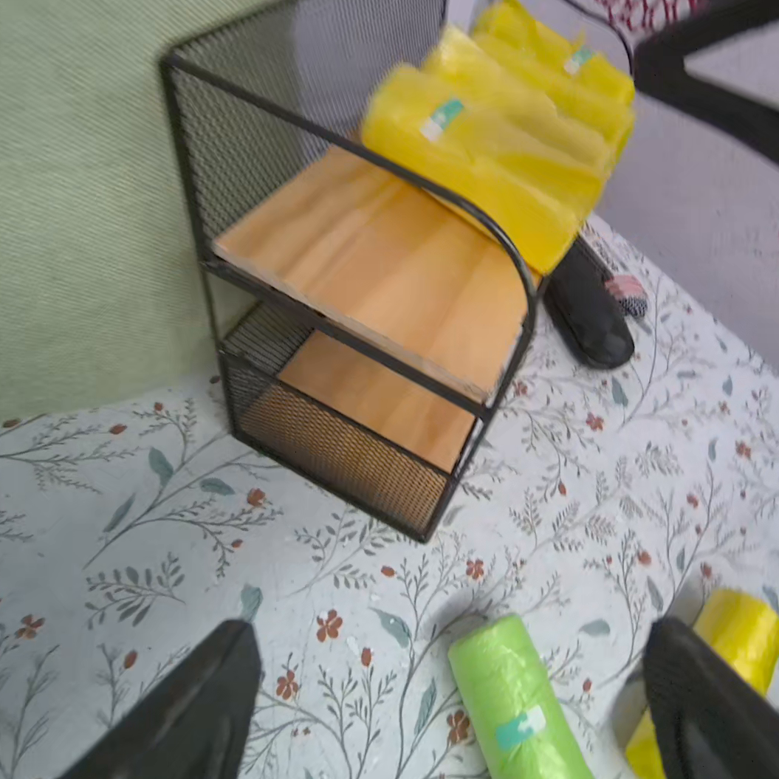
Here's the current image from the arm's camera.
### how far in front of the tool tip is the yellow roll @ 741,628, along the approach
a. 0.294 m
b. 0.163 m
b

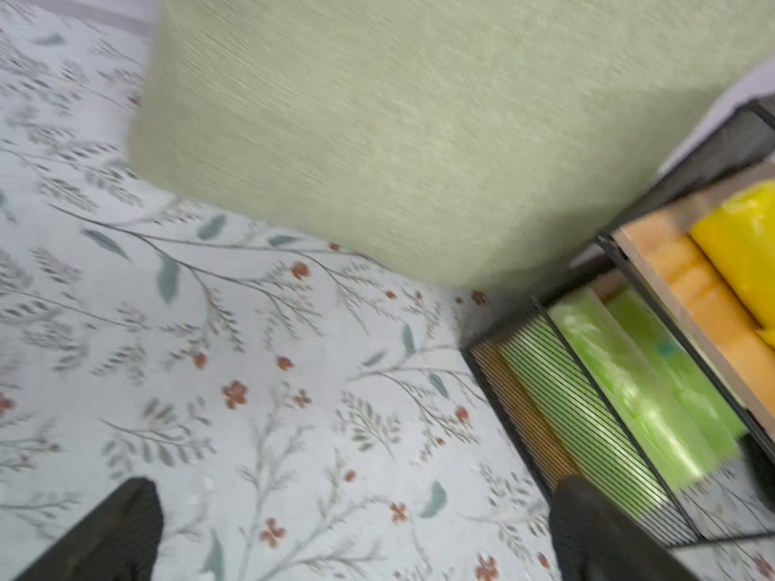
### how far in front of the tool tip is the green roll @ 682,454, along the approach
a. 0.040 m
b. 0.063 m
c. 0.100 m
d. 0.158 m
d

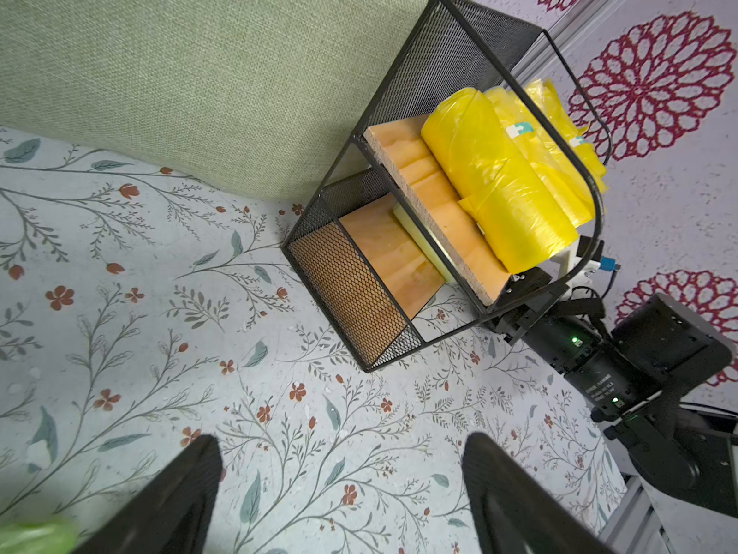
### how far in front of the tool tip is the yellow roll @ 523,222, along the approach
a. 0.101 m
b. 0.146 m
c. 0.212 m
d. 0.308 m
b

